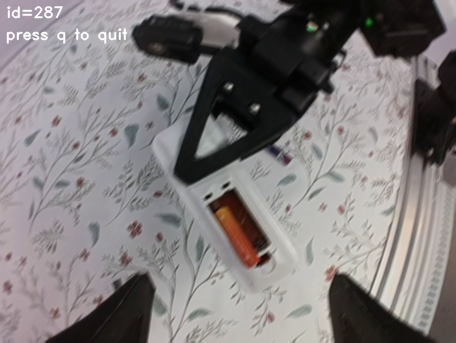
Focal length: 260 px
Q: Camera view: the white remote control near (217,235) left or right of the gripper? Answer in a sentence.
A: To line up with the white remote control near (217,235), the gripper must shift left.
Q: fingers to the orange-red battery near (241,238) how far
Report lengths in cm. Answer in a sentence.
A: The orange-red battery near (241,238) lies roughly 7 cm from the fingertips.
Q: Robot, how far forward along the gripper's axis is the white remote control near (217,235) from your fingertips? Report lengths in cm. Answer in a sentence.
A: To be level with the white remote control near (217,235), the gripper must still advance 6 cm.
